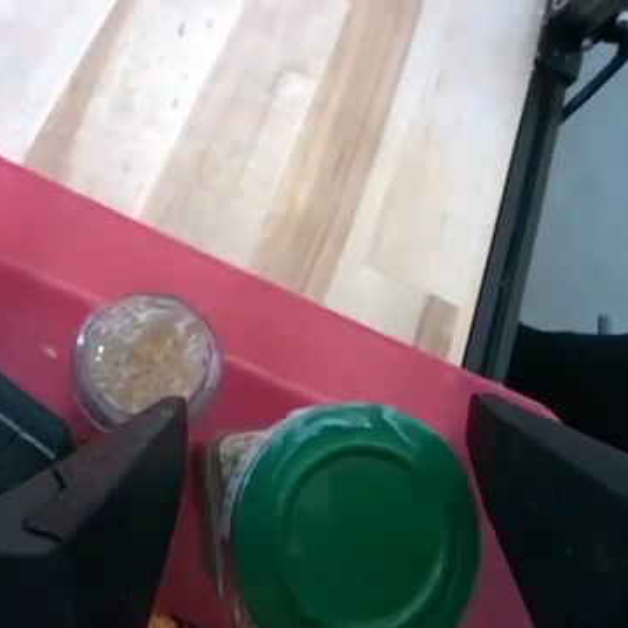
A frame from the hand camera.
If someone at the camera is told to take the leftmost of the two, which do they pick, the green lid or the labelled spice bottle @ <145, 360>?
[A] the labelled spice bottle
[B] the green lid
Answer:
A
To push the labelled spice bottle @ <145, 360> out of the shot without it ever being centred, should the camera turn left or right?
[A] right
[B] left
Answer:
A
